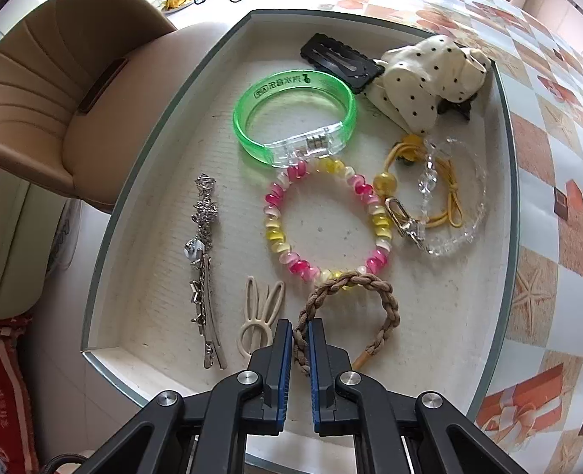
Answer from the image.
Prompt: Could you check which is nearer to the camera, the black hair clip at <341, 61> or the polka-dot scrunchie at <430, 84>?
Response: The polka-dot scrunchie

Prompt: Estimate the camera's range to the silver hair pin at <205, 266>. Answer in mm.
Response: 137 millimetres

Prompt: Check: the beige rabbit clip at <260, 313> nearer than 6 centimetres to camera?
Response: No

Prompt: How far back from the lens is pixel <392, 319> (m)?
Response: 0.118 metres

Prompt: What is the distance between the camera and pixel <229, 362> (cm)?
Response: 13.0 centimetres

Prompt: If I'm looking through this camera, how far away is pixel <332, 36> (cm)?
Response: 17.1 centimetres

